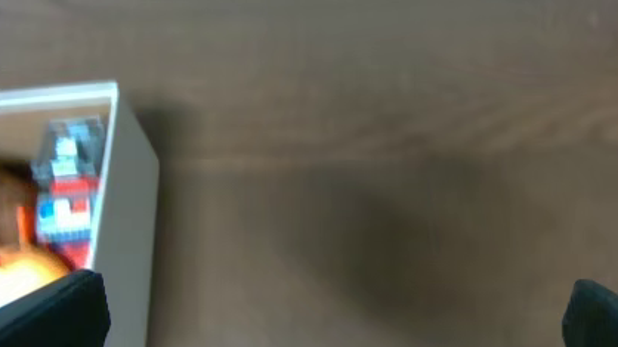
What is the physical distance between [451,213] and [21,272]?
0.294 metres

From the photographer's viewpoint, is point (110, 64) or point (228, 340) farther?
point (110, 64)

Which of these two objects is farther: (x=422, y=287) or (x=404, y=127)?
(x=404, y=127)

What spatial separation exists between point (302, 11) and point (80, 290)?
45.5cm

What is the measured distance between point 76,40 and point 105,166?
0.862ft

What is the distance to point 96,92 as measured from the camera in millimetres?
323

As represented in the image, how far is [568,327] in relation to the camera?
96mm

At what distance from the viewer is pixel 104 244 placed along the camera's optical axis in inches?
10.70

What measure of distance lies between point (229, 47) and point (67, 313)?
41.9 cm

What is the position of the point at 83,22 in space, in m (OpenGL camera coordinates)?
(-0.234, 0.157, -0.497)

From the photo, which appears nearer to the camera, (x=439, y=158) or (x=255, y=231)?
(x=255, y=231)

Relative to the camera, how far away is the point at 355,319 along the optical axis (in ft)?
1.113

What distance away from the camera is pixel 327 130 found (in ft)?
1.379

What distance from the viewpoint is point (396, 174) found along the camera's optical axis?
0.395m

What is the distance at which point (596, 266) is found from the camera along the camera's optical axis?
13.80 inches

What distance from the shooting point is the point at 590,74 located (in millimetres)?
443

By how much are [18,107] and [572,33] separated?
1.627 feet

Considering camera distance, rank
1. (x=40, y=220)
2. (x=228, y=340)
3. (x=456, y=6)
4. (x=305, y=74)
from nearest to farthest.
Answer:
(x=40, y=220) → (x=228, y=340) → (x=305, y=74) → (x=456, y=6)

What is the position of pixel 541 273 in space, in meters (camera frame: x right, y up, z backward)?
(0.171, -0.074, -0.350)

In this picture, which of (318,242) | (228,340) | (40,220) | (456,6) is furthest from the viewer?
(456,6)

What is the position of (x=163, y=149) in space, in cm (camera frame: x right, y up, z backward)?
(-12.4, 2.1, -41.6)

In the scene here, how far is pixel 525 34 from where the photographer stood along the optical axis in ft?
1.546

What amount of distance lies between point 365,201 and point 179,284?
0.153 metres
